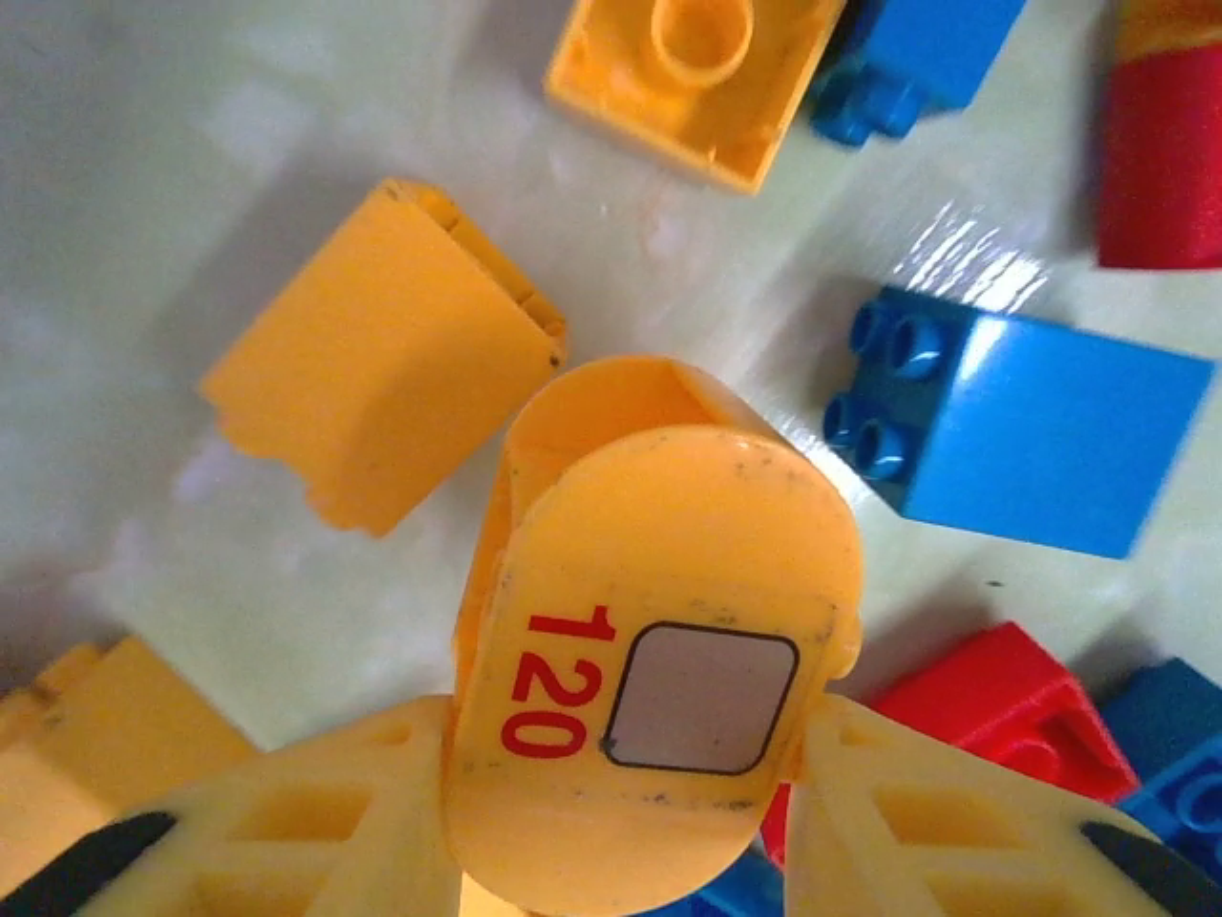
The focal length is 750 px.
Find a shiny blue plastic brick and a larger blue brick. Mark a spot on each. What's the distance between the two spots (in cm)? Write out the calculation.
Shiny blue plastic brick: at (913, 58), depth ~ 9.1 cm
Larger blue brick: at (1016, 428), depth ~ 10.6 cm
Offset in the image plane ~ 4.9 cm
Depth offset = 10.6 - 9.1 = 1.5 cm
Total distance = sqrt(offset in the image plane**2 + depth offset**2) = sqrt(4.9**2 + 1.5**2) = 5.1 cm
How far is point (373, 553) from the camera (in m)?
0.141
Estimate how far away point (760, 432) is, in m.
0.074
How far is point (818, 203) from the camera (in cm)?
12.5
